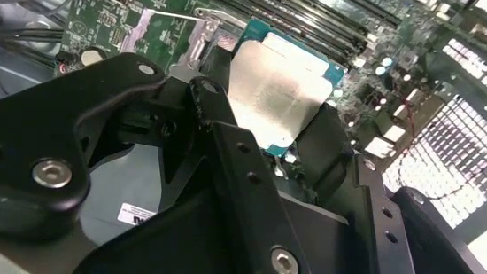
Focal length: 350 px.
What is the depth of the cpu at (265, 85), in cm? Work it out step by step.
True size ≈ 4.2 cm
Edge pixels: (230, 65), (315, 115)
Size in pixels = √((315 − 230)² + (115 − 65)²) = 99 px
Distance from the camera = focal length × true size / size in pixels = 350 × 4.2 / 99 = 14.8 cm
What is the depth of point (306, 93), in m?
0.145
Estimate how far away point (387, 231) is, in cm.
8.6
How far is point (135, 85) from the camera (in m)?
0.095
